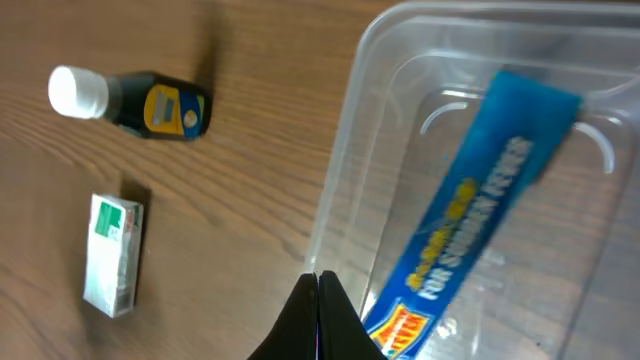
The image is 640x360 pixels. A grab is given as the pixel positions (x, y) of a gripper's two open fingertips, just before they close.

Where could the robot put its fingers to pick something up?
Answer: [[104, 132], [114, 65]]

